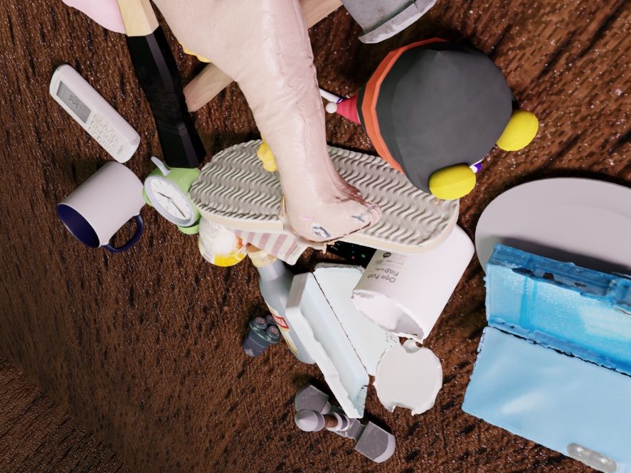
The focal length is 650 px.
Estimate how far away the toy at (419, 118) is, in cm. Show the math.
Edges: (382, 158), (496, 64)
Physical size across the line of sight ≈ 10.6 cm
Apparent size = √((496 − 382)² + (158 − 64)²) = 148 px
Depth = focal length × physical size ÷ apparent size = 650 × 10.6 ÷ 148 = 46.6 cm
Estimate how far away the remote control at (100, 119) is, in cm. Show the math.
Edges: (53, 73), (134, 153)
Physical size across the line of sight ≈ 14.3 cm
Apparent size = √((134 − 53)² + (153 − 73)²) = 114 px
Depth = focal length × physical size ÷ apparent size = 650 × 14.3 ÷ 114 = 81.5 cm
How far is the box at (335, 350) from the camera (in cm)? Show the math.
Edges: (293, 278), (362, 414)
Physical size across the line of sight ≈ 17.8 cm
Apparent size = √((362 − 293)² + (414 − 278)²) = 153 px
Depth = focal length × physical size ÷ apparent size = 650 × 17.8 ÷ 153 = 75.6 cm
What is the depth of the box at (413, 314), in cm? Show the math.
Edges: (458, 226), (412, 413)
Physical size across the line of sight ≈ 17.2 cm
Apparent size = √((458 − 412)² + (413 − 226)²) = 193 px
Depth = focal length × physical size ÷ apparent size = 650 × 17.2 ÷ 193 = 57.9 cm
